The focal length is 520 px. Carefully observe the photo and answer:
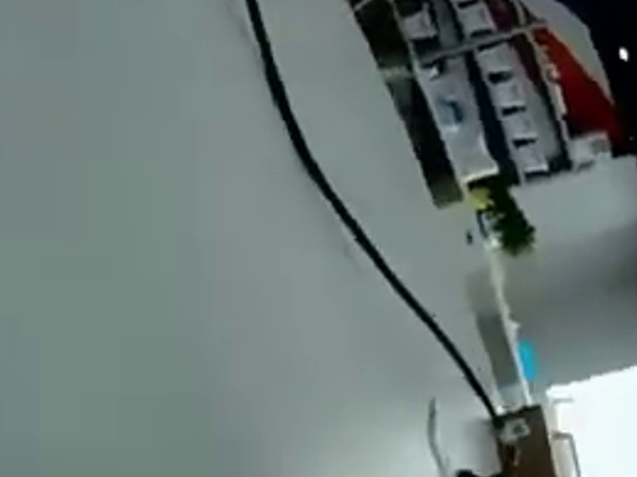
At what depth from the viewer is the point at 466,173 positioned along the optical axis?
10.132ft

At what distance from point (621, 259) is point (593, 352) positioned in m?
1.345

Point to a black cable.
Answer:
(306,158)

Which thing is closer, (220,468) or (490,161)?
(220,468)

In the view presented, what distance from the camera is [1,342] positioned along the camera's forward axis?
0.098 meters

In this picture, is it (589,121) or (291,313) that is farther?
(589,121)

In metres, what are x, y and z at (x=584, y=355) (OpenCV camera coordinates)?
(2.395, 0.952, 4.173)

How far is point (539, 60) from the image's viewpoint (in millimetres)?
4803

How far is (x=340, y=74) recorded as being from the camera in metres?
0.543

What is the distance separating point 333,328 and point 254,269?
0.078 meters

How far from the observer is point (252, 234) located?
0.752 feet

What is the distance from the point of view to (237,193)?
0.758 ft

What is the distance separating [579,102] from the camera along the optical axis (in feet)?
16.170

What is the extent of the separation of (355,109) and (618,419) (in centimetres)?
380.7

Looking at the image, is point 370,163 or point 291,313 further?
point 370,163

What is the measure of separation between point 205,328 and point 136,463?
0.060 metres

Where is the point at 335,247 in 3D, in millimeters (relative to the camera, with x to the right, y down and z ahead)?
(11, 5, 331)

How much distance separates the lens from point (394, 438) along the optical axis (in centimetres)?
31.4
